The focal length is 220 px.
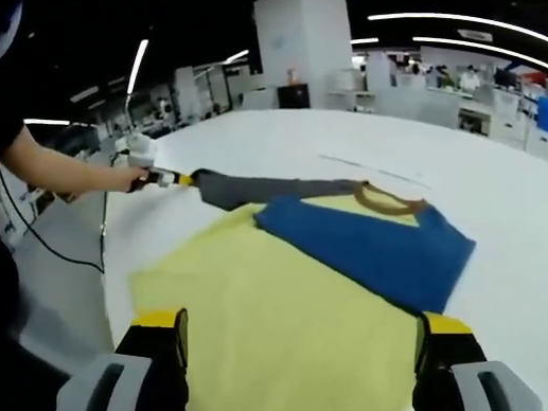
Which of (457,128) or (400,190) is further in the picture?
(457,128)

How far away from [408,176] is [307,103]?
2705mm

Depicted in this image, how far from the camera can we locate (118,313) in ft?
0.780

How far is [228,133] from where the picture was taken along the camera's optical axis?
3.446 feet

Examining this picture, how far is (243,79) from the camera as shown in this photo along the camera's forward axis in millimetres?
5084

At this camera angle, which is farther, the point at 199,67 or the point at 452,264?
the point at 199,67

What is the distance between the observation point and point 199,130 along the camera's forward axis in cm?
139.8

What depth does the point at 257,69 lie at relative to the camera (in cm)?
318.0

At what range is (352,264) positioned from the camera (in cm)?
24.7

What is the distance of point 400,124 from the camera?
0.778m

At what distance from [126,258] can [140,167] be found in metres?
0.211

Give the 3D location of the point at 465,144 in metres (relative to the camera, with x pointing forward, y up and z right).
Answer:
(0.526, 0.211, 0.628)

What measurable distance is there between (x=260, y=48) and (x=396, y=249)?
12.192 ft

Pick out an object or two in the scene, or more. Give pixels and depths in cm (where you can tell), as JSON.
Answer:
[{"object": "white table", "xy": [518, 224]}, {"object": "yellow shirt", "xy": [264, 308], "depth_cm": 22.2}, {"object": "grey sleeve", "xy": [264, 188], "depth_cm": 46.2}, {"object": "brown collar", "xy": [386, 200], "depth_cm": 34.3}]

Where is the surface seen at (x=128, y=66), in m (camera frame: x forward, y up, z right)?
(3.622, 3.167, -3.418)

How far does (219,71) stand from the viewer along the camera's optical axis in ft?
17.147

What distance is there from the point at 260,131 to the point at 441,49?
6.557 m

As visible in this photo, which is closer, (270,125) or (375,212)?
(375,212)
